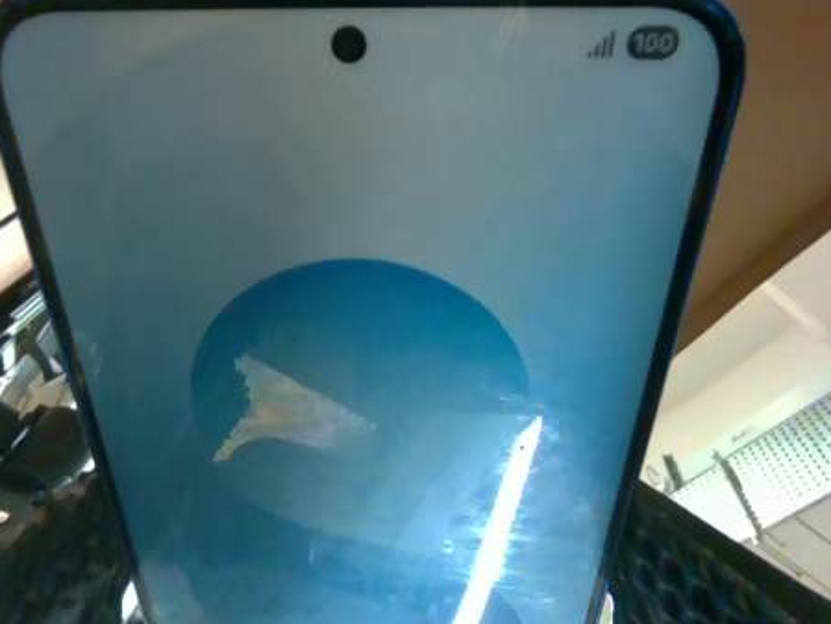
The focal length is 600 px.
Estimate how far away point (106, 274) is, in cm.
7.2
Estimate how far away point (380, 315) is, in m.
0.073
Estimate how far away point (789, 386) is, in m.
2.369
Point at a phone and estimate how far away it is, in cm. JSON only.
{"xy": [363, 182], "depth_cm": 6.6}
